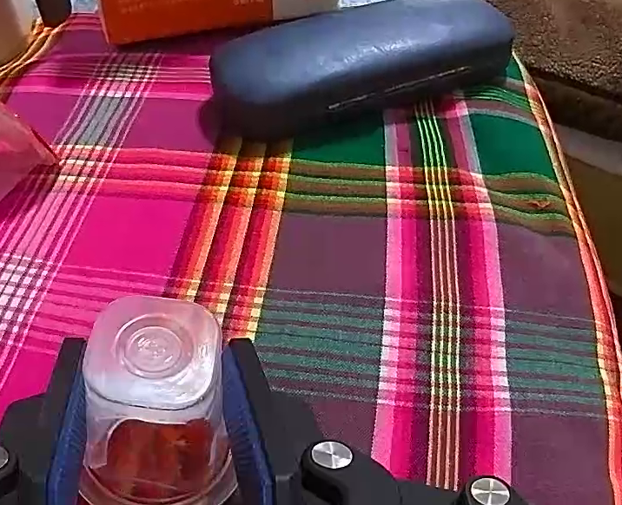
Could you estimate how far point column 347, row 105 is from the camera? About 20.7 cm.
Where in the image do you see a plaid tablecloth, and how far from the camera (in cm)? column 424, row 275, 16.7 cm
